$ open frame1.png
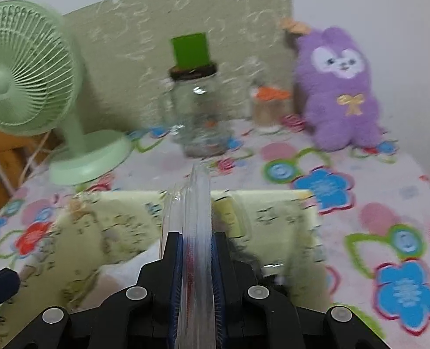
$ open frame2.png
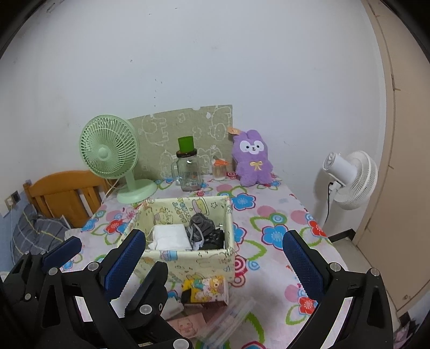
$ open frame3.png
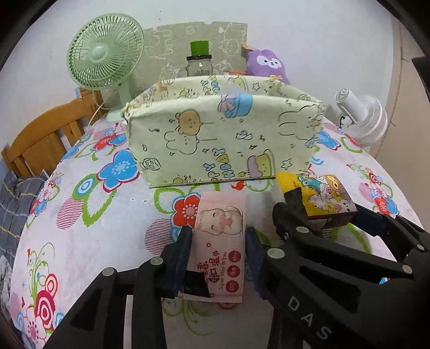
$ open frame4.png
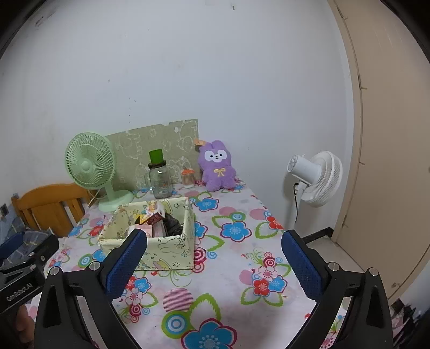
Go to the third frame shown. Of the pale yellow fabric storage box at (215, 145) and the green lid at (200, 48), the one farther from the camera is the green lid.
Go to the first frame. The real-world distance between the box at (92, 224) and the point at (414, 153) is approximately 28 inches.
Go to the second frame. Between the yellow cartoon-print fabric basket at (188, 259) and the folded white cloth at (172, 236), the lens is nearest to the yellow cartoon-print fabric basket.
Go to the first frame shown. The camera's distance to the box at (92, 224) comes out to 9 inches.
